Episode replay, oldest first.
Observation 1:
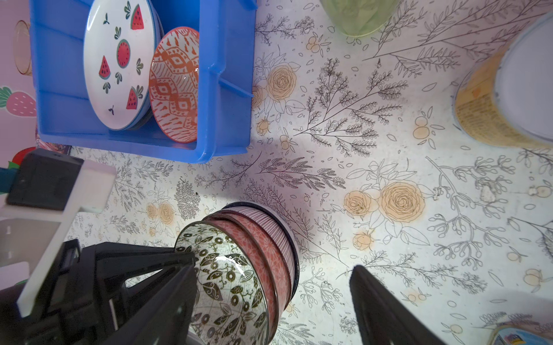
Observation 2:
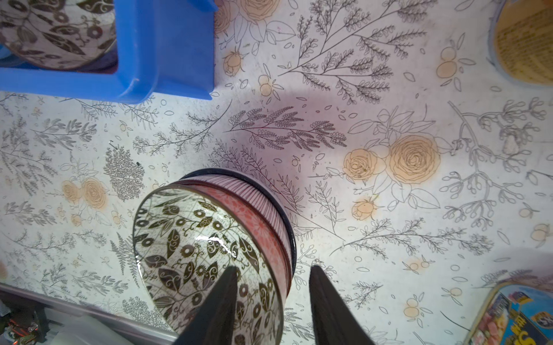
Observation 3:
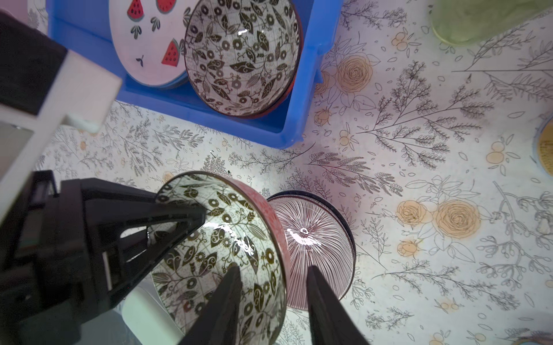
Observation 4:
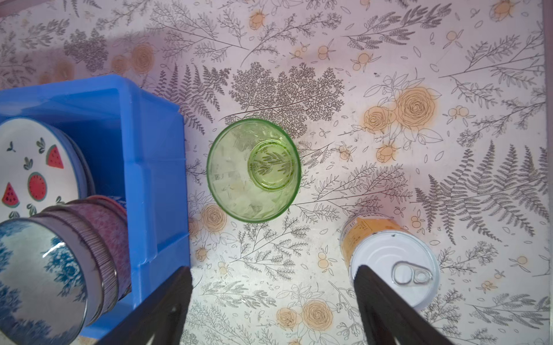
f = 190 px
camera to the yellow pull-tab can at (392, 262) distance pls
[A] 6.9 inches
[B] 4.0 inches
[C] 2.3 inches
A
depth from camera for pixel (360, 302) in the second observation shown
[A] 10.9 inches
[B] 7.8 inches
B
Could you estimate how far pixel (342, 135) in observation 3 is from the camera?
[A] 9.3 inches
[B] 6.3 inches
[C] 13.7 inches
A
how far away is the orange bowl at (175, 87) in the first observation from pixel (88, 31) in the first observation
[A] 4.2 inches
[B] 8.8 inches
B
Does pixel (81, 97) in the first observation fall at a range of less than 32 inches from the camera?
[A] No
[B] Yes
B
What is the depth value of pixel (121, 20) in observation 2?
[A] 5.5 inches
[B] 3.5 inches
B
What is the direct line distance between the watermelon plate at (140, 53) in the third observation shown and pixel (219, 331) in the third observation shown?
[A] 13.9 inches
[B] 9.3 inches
A
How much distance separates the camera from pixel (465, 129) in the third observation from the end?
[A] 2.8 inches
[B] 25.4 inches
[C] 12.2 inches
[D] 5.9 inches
D
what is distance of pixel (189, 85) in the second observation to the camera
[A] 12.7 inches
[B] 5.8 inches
B
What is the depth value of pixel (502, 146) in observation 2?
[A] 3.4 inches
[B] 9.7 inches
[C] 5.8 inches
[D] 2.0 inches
C
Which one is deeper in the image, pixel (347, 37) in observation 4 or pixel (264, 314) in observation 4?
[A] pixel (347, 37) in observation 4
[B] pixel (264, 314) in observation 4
B
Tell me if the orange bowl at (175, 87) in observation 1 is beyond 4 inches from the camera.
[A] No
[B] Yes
B
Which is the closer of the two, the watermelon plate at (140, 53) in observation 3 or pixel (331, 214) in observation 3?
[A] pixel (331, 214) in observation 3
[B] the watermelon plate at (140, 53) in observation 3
A
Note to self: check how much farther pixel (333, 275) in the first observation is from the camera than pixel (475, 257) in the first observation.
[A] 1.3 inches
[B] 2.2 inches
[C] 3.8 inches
B
